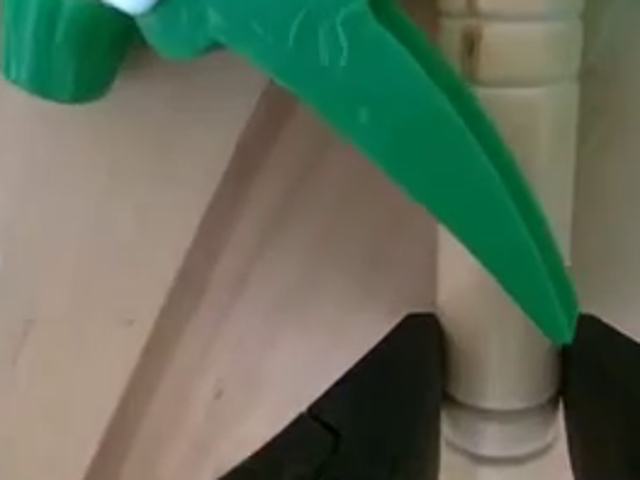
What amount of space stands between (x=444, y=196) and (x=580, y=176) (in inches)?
1.29

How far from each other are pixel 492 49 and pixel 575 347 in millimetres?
37

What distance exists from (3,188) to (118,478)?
0.049m

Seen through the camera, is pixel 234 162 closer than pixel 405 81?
No

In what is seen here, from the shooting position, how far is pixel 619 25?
0.097 meters

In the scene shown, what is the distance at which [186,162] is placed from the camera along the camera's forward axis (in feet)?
0.363

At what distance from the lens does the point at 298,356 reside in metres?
0.120

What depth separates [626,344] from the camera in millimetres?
88

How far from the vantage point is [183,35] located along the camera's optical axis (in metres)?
0.081

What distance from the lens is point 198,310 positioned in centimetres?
11.9

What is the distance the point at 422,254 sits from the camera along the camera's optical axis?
11.2cm

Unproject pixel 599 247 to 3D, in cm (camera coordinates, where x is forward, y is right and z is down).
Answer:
(10.8, 4.0, 0.1)

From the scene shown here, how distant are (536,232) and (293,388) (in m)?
0.053

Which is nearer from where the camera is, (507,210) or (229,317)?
(507,210)

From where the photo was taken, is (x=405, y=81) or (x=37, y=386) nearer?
(x=405, y=81)

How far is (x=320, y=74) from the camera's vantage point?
0.077 m

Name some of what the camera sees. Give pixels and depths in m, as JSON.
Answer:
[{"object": "pale wooden rake handle", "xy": [541, 147], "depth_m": 0.090}]

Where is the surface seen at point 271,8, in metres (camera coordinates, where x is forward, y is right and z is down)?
(0.076, -0.004, -0.022)
